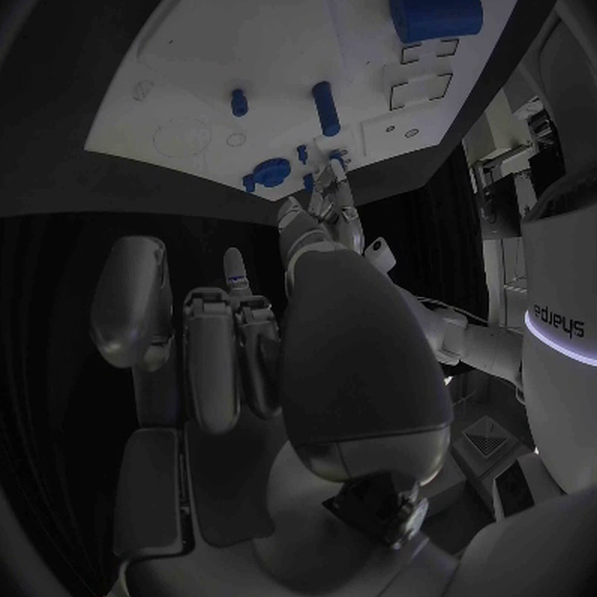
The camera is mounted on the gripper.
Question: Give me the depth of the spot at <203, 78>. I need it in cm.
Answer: 9.6

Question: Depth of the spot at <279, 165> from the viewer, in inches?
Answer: 10.7

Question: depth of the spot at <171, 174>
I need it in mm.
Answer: 220

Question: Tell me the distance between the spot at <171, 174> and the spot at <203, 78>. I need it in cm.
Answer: 16.5

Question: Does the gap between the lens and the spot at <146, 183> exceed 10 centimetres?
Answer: yes

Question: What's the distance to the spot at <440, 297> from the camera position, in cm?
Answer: 128.5

